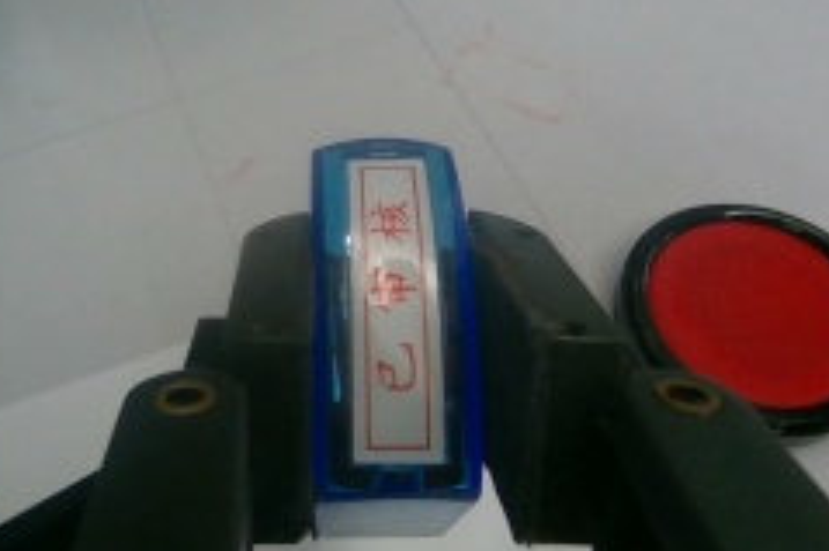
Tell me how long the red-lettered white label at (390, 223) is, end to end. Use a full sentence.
Based on the photo, the length of the red-lettered white label at (390, 223) is estimated at 3.7 cm.
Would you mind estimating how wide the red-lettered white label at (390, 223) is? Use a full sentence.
The width across the red-lettered white label at (390, 223) works out to 1.0 cm.
